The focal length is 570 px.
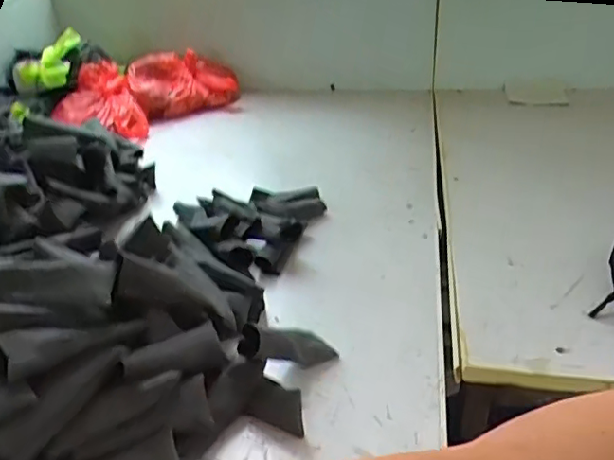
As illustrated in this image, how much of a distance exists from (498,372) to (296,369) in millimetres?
187

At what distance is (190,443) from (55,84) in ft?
2.883

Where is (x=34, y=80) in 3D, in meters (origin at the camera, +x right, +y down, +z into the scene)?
(-0.520, -0.285, 1.097)

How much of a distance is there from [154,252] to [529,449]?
1.436 feet

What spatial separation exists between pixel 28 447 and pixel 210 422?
0.432ft

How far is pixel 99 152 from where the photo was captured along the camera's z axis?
0.798m

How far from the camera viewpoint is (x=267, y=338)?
0.514 metres

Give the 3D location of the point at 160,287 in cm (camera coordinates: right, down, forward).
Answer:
(-12.6, 4.9, 49.5)

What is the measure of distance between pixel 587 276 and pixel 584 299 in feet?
0.118

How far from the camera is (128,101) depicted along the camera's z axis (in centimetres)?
111.0

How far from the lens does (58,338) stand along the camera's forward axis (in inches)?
16.69

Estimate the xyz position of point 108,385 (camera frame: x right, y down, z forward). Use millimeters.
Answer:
(-147, 116, 426)

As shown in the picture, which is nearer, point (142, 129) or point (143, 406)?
point (143, 406)

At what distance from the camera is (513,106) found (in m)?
0.998

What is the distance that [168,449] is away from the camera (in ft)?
1.416

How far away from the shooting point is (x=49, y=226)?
664 mm

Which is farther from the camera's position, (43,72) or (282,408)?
(43,72)

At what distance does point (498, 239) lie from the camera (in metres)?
1.044

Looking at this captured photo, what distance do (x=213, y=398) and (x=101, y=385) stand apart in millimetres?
95

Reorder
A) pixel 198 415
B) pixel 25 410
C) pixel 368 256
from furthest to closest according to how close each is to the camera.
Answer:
pixel 368 256 > pixel 198 415 > pixel 25 410

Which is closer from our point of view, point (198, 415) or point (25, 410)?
point (25, 410)

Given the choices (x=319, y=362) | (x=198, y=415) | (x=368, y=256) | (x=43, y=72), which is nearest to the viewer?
(x=198, y=415)

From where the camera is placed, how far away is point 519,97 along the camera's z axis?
963 mm
